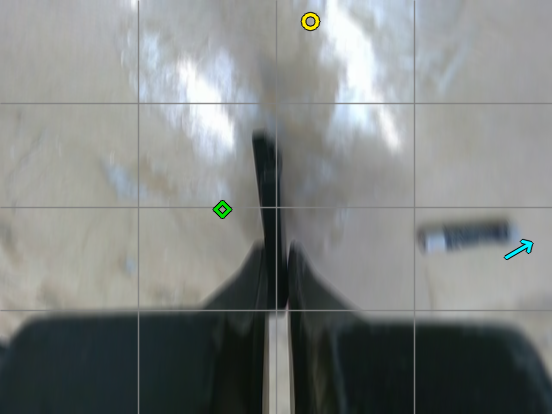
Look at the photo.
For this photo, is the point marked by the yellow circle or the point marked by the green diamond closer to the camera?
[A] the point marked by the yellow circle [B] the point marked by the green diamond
A
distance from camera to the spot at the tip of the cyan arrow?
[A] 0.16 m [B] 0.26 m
A
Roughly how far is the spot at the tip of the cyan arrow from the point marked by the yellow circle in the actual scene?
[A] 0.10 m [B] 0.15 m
B
